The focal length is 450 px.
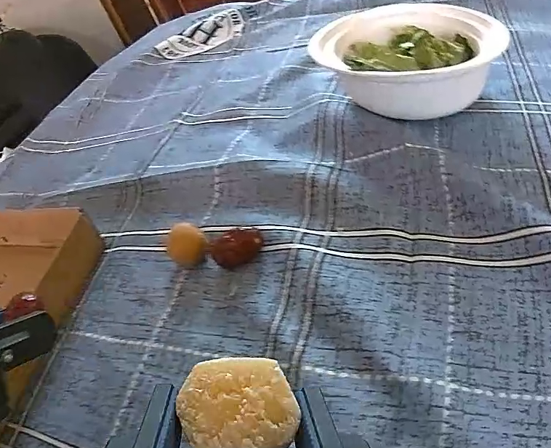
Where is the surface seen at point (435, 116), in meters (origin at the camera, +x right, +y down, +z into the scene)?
(0.113, -0.078, 0.298)

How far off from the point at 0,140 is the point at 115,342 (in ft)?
3.69

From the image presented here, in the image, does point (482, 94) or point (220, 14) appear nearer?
point (482, 94)

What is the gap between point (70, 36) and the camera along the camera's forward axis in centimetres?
140.0

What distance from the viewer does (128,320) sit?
251 millimetres

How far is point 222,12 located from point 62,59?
882 mm

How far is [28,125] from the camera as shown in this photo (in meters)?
1.14

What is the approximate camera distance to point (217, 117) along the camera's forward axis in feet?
1.29

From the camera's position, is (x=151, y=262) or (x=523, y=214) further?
(x=151, y=262)

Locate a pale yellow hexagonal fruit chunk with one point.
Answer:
[238, 420]

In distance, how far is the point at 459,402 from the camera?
162 mm

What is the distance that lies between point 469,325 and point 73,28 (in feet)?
5.42

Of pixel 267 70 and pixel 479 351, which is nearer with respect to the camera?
pixel 479 351

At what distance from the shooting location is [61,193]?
1.241 feet

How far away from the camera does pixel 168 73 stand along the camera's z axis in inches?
20.54

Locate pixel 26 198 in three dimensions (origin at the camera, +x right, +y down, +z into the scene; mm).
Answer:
(-255, -33, 413)

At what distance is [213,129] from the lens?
379mm

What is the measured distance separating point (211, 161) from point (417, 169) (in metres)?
0.15
